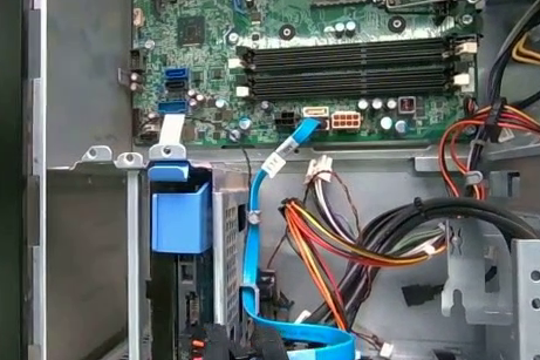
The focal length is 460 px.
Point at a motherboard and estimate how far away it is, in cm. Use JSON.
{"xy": [293, 0], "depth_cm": 33.6}
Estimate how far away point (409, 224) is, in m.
0.28
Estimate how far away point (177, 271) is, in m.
0.21
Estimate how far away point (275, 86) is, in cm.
33.2
